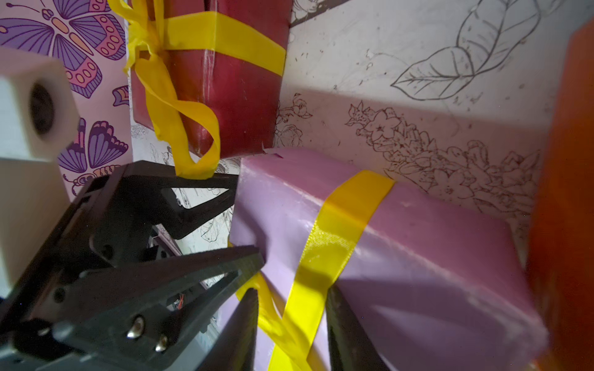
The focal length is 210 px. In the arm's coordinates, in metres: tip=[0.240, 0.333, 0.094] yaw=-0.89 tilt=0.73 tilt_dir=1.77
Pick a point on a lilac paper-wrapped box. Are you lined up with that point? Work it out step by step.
Lilac paper-wrapped box: pixel (432, 283)
Going straight down, the gripper lands at: (304, 290)
Gap right in the image ≈ 0.050 m
Gap up in the image ≈ 0.022 m
Image right, in the arm's axes = (cos(yaw), sin(yaw)) = (cos(-0.89), sin(-0.89)) = (0.629, -0.777)
Image up, in the arm's axes = (-sin(yaw), cos(yaw)) = (0.777, 0.629)
Move = gap right × image right + gap up × image up = 0.050 × (0.629, -0.777) + 0.022 × (0.777, 0.629) = (0.049, -0.025) m
New position = tip + move = (0.240, 0.333) + (0.049, -0.025) = (0.289, 0.308) m
Length of the move = √(0.049² + (-0.025)²) = 0.055 m
Lined up (within 0.02 m)? 0.055 ≥ 0.02, so no
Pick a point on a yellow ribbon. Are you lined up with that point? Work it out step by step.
Yellow ribbon: pixel (207, 30)
Going straight down, the gripper lands at: (304, 290)
Gap right in the image ≈ -0.076 m
Gap up in the image ≈ 0.131 m
Image right, in the arm's axes = (cos(yaw), sin(yaw)) = (cos(-0.89), sin(-0.89)) = (0.629, -0.777)
Image up, in the arm's axes = (-sin(yaw), cos(yaw)) = (0.777, 0.629)
Move = gap right × image right + gap up × image up = -0.076 × (0.629, -0.777) + 0.131 × (0.777, 0.629) = (0.054, 0.141) m
New position = tip + move = (0.240, 0.333) + (0.054, 0.141) = (0.294, 0.474) m
Length of the move = √(0.054² + 0.141²) = 0.151 m
Lined up (within 0.02 m)? 0.151 ≥ 0.02, so no
